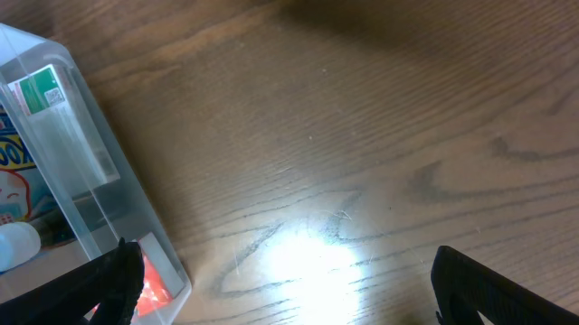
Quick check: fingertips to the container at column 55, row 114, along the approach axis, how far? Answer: 18.9 centimetres
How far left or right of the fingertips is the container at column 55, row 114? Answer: Left by 21.5 centimetres
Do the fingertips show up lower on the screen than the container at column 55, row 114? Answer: Yes
